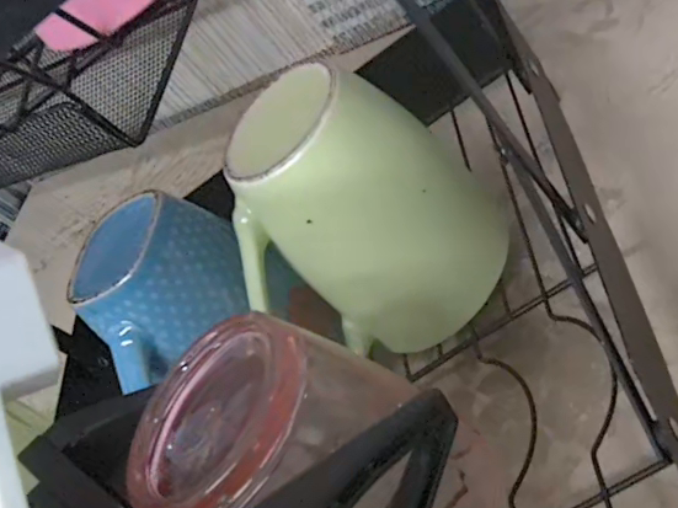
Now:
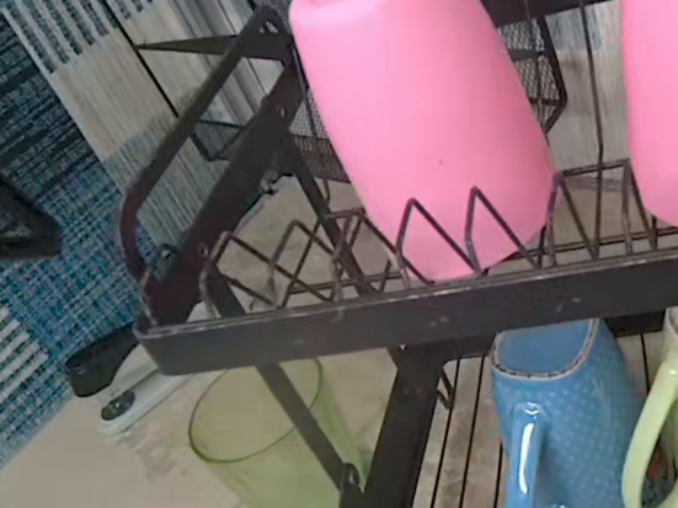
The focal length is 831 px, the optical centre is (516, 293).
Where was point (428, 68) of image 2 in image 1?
out of view
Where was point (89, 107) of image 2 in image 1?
out of view
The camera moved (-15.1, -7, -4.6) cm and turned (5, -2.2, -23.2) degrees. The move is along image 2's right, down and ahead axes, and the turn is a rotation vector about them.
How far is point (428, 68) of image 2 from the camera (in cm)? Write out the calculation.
In image 1: out of view, so can't triangulate
Estimated depth ≈ 28.3 cm
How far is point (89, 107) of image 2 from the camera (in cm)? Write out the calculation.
In image 1: out of view, so can't triangulate
Estimated depth ≈ 76.2 cm
